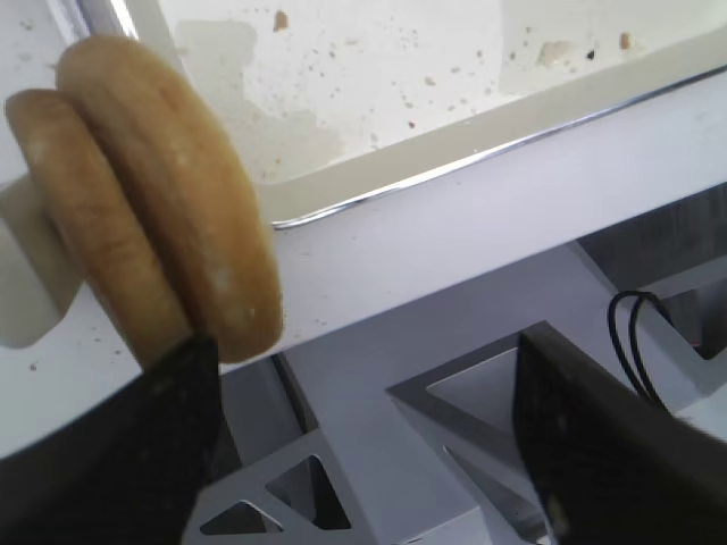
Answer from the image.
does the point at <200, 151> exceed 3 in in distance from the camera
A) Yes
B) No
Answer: A
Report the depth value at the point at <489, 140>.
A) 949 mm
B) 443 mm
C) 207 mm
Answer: C
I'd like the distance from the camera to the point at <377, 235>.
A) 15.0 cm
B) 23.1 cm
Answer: B
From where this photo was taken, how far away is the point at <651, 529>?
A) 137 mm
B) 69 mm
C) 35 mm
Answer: B
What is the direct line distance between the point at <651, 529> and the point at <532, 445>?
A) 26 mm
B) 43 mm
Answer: B
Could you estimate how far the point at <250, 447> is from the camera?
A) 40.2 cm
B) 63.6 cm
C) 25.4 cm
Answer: B
